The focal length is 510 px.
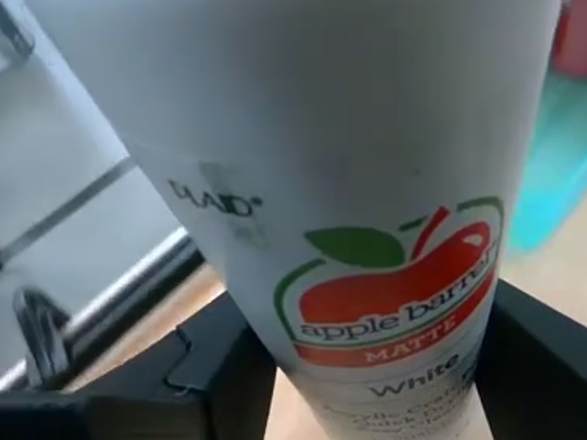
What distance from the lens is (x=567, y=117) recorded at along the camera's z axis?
1.287ft

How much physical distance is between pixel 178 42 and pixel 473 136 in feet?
0.08

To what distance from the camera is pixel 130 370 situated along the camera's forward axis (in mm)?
66

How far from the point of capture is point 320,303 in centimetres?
5.7

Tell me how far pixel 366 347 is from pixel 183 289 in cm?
32.2

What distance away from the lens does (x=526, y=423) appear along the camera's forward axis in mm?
75

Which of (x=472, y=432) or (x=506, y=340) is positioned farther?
(x=472, y=432)

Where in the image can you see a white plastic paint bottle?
[323,163]

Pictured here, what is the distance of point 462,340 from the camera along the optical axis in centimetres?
7.2

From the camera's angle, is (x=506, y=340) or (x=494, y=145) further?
(x=506, y=340)

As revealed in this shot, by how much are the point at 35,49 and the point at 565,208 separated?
2.97 meters

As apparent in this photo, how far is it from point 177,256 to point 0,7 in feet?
9.43

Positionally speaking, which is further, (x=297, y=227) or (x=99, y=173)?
(x=99, y=173)

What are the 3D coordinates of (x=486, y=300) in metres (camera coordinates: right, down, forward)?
(0.027, 0.011, 0.070)

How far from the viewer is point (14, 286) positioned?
162.5 centimetres

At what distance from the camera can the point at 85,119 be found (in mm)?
2170

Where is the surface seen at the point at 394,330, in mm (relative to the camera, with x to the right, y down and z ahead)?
(12, 13, 61)

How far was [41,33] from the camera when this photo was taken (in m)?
2.82
